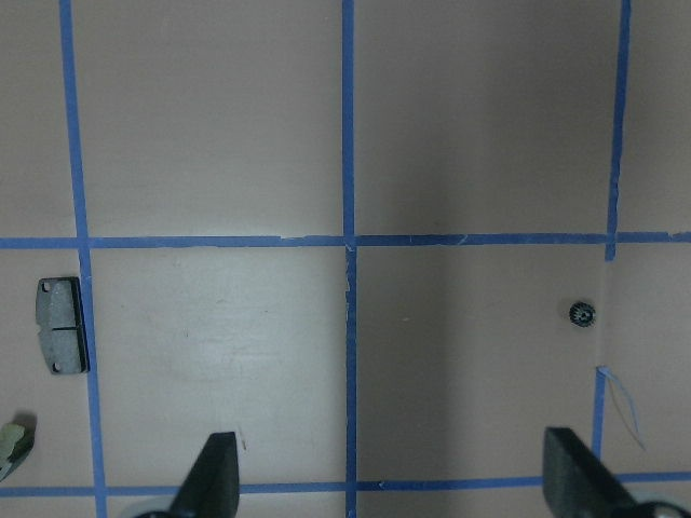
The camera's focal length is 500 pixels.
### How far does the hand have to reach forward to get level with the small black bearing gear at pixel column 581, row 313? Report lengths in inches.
About 12.1 inches along the axis.

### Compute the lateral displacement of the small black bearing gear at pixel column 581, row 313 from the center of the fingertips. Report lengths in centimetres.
Looks like 20.3 centimetres to the right.

